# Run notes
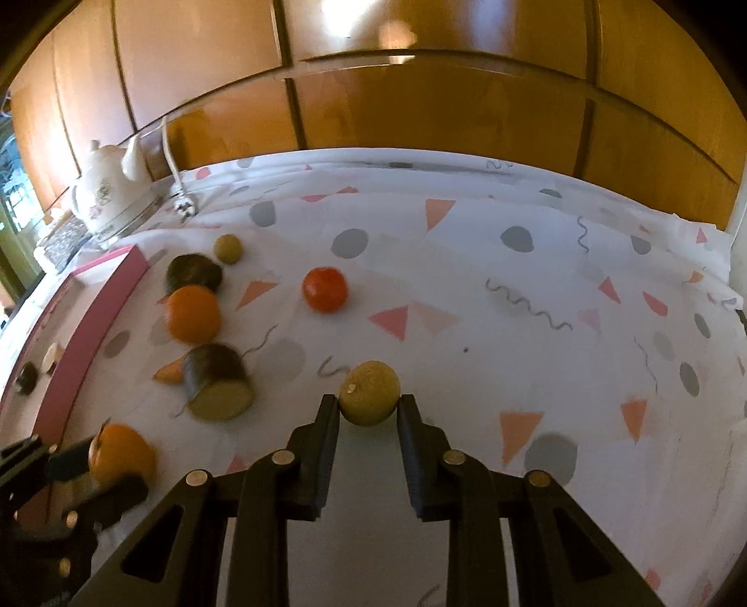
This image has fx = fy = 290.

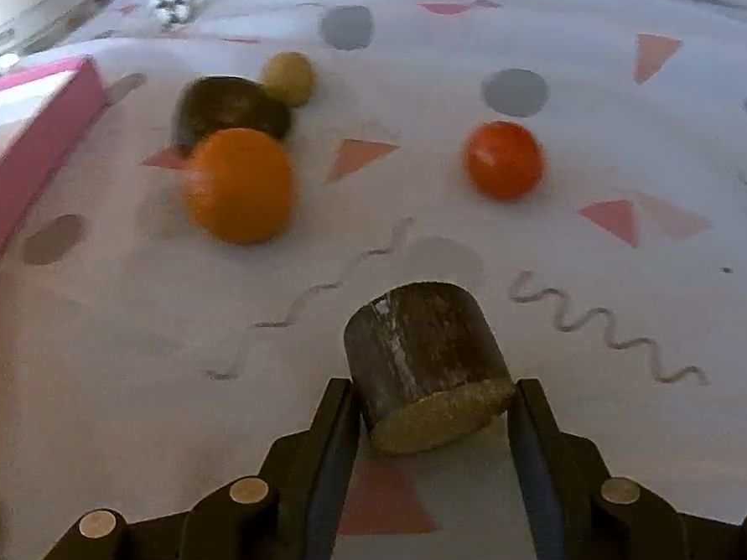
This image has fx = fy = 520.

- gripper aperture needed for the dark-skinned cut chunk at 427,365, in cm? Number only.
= 3.2
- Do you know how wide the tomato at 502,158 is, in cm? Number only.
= 3.0
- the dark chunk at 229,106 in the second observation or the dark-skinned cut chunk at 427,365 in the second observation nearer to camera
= dark-skinned cut chunk
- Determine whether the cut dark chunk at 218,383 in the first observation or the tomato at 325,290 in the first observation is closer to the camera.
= cut dark chunk
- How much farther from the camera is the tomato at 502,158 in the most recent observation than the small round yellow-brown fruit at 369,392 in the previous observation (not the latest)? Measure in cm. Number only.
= 6.8
